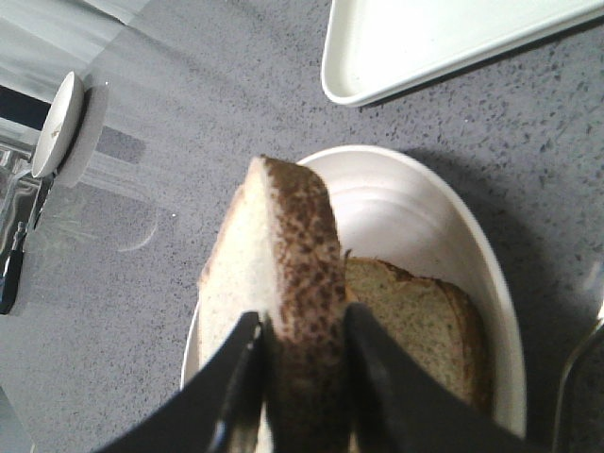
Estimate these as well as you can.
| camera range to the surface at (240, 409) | 7.2 centimeters |
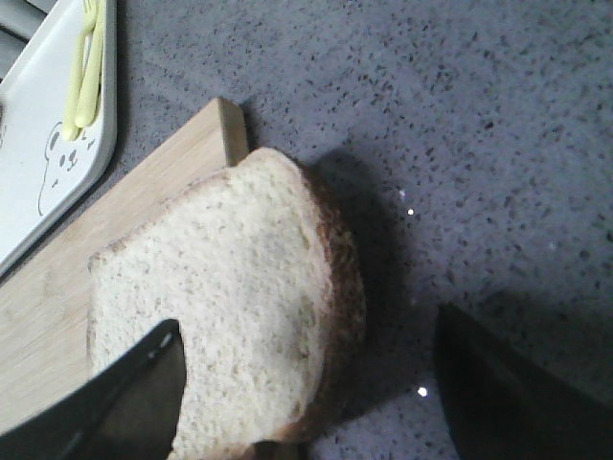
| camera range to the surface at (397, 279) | 15.7 centimeters |
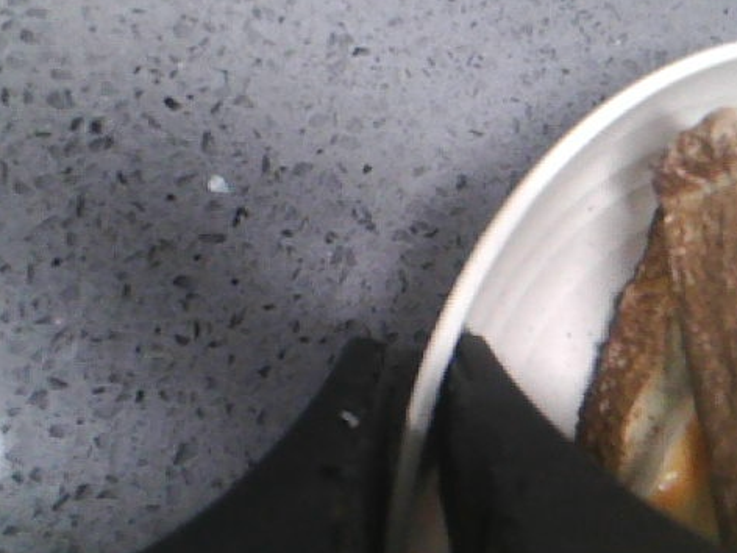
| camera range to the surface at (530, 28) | 14.6 centimeters |
